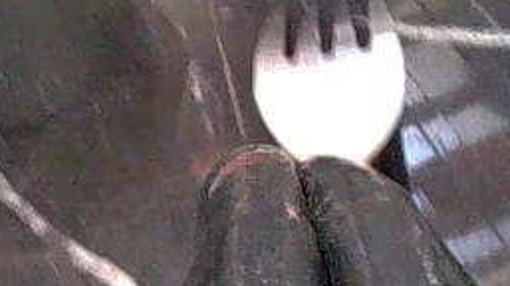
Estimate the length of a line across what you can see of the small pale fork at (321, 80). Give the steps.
True span: about 2.8 cm
Opposite edges: (253, 80), (405, 80)
Span in the image = 405 - 253 = 152 px
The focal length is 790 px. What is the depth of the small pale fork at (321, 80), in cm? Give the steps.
Depth = focal length * true span / span in the image = 790 * 2.8 / 152 = 14.6 cm
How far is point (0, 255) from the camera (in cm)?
13.8
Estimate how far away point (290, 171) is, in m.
0.092
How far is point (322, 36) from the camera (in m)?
0.157
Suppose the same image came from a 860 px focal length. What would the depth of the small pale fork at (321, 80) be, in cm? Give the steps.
Depth = focal length * true span / span in the image = 860 * 2.8 / 152 = 15.8 cm
